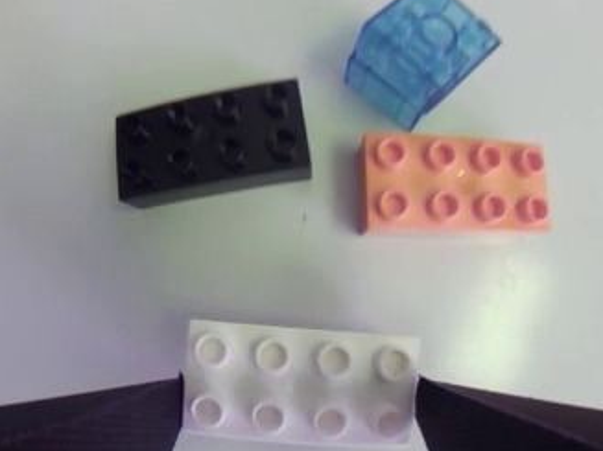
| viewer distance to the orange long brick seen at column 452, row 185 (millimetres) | 121 |
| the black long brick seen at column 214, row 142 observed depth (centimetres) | 12.2 |
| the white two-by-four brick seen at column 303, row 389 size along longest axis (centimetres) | 6.3 |
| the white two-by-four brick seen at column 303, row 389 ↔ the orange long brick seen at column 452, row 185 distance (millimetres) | 75 |
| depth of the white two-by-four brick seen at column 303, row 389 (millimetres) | 110 |
